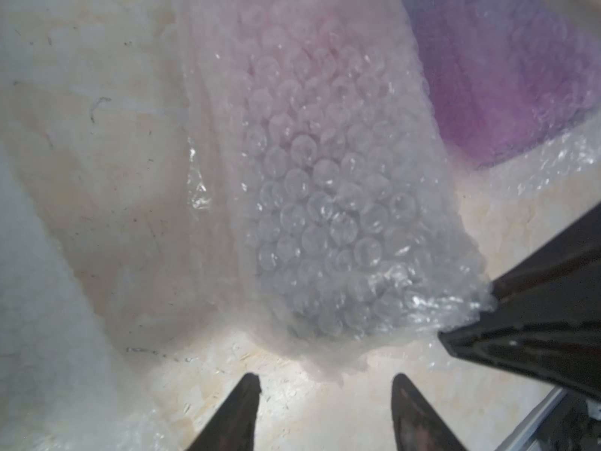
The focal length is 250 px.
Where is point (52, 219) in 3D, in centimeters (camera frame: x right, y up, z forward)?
(-12.9, 0.3, 13.8)

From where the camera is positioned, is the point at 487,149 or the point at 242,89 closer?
the point at 242,89

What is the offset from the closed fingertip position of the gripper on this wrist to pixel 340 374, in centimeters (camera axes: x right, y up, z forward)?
(2.4, -4.8, 8.3)

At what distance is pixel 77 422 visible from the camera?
133 mm

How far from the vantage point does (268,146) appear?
0.084m

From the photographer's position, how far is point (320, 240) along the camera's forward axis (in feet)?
0.266

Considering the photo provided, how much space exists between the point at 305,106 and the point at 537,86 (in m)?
0.142

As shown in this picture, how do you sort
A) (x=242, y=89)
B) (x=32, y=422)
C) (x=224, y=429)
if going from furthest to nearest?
(x=32, y=422) → (x=242, y=89) → (x=224, y=429)

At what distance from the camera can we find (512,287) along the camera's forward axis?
0.256 ft

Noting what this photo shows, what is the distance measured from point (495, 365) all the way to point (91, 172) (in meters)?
0.209

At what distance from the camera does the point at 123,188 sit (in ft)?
0.490

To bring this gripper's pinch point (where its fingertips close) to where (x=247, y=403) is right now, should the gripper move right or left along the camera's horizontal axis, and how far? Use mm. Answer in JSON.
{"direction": "left", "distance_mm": 21}

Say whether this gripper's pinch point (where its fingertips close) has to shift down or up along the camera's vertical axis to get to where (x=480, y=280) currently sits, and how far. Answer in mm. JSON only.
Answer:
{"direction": "up", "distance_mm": 35}

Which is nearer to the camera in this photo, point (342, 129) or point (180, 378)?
point (342, 129)

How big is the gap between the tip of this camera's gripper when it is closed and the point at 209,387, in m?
0.092

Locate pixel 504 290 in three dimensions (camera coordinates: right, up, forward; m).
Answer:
(0.067, -0.020, 0.079)

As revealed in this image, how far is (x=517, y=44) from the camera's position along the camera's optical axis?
131mm

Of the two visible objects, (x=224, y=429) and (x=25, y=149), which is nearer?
(x=224, y=429)

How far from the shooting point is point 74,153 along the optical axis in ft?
0.472

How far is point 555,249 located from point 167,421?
0.195m

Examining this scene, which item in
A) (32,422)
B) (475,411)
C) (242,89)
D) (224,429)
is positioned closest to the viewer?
(224,429)

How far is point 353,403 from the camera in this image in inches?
7.11

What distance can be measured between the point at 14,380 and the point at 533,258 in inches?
8.92

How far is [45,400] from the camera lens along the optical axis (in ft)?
0.426

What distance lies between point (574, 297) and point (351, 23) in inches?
3.97

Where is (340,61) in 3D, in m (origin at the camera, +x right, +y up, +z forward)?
(0.014, 0.052, 0.085)

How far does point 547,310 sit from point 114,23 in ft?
0.790
